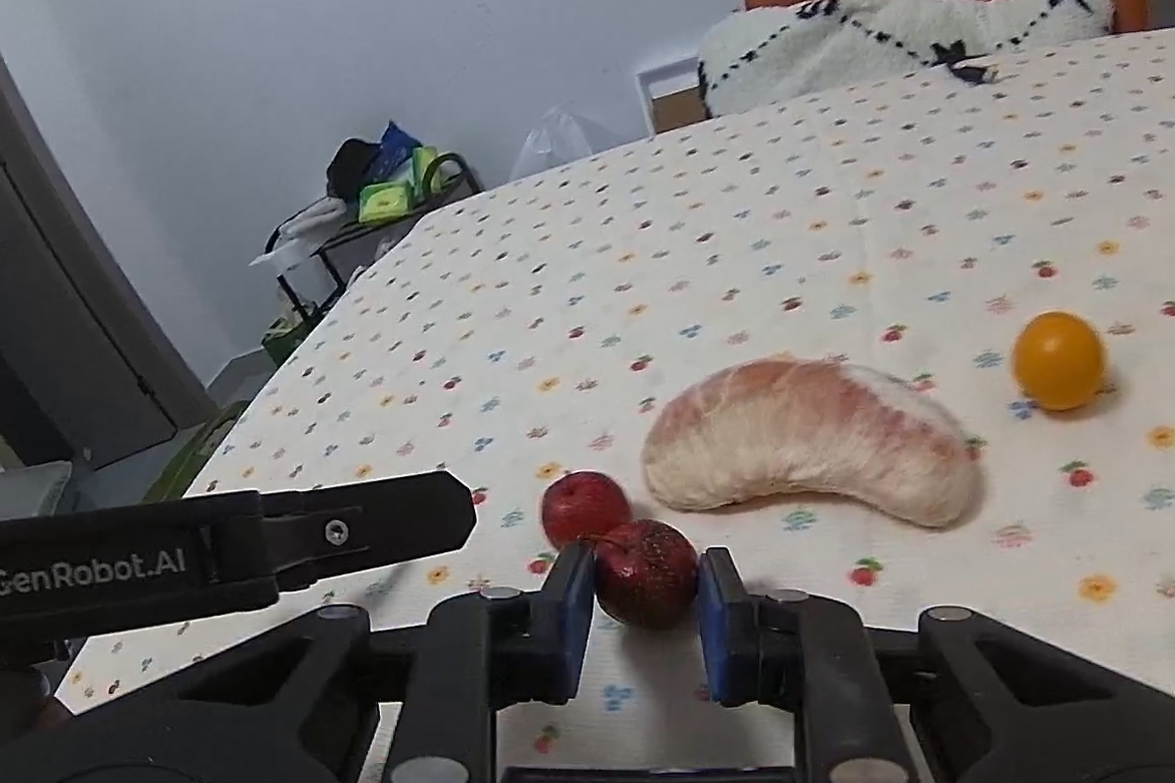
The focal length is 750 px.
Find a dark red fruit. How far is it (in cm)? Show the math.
Position in the image: (643, 559)
Opposite edges: (645, 519), (645, 628)
Apparent size = 628 − 519 = 109 px
Real size ≈ 2.2 cm
Distance from the camera = focal length × real size ÷ apparent size = 750 × 2.2 ÷ 109 = 15.1 cm
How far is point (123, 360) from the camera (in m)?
2.277
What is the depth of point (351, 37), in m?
1.704
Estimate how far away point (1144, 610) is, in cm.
12.5
